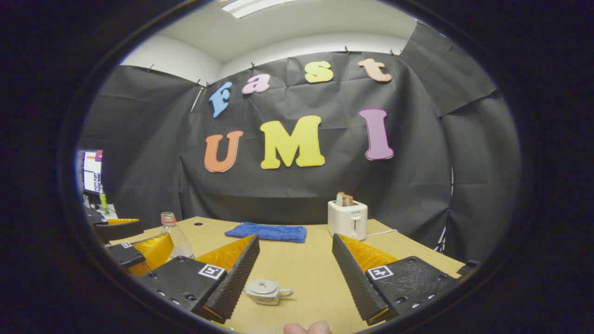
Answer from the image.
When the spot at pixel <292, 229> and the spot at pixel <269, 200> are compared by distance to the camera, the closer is the spot at pixel <292, 229>.
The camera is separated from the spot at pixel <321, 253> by 430 mm.
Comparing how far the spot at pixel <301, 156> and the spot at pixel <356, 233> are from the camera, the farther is the spot at pixel <301, 156>.
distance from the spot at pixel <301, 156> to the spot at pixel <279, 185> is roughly 211 mm
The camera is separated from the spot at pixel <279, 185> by 771 mm.
